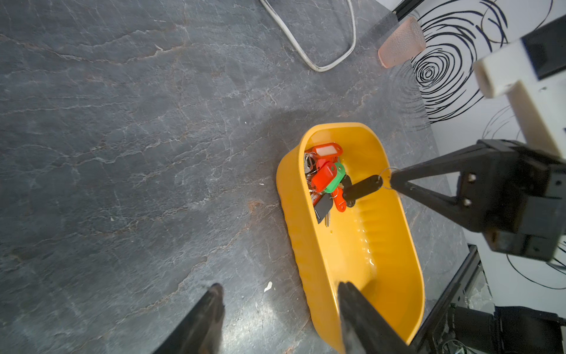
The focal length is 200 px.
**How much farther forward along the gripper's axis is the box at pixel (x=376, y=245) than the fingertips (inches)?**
6.3 in

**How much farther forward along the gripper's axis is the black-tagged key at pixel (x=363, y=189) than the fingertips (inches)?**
6.7 in

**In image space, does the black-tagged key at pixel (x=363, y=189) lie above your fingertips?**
yes

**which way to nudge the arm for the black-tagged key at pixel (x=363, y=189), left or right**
right

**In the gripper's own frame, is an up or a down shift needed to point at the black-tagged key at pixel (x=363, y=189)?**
down

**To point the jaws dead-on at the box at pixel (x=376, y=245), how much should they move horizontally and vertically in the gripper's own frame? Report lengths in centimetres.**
14.2 cm to the right / 12.9 cm down

